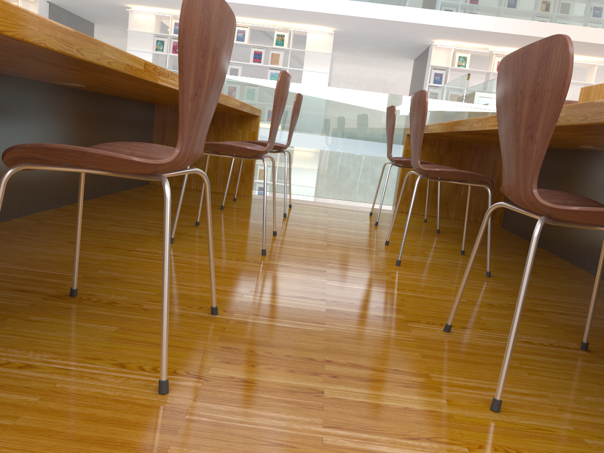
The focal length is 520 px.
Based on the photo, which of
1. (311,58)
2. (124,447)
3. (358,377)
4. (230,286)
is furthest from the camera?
(311,58)

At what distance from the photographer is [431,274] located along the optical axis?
2005mm

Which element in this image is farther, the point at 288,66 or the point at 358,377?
the point at 288,66

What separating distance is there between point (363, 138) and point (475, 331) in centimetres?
251

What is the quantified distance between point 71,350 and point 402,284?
1.13 m

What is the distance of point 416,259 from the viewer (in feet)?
7.35

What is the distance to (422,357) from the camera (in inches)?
47.2

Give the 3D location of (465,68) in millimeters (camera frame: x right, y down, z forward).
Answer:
(2854, -2751, 9121)

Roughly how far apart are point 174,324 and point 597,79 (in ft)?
39.9

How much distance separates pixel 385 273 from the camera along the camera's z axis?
1.94 metres

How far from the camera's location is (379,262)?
2111 millimetres

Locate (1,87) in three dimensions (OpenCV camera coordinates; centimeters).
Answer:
(-110, -51, 192)

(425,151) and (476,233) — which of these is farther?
(425,151)

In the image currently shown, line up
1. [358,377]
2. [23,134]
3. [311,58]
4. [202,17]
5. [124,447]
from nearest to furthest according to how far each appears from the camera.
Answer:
[124,447], [202,17], [358,377], [23,134], [311,58]

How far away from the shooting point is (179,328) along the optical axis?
3.92 feet

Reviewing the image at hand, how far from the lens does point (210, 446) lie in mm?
772

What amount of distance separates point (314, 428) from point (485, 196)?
127 inches

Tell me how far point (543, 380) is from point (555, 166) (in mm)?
2061

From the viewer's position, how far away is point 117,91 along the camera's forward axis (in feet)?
7.57

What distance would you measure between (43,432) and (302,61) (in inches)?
447

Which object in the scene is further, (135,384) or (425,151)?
(425,151)

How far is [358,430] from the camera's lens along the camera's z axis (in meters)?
0.86

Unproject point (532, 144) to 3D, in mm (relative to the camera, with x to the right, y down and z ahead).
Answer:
(449, -159, 1018)
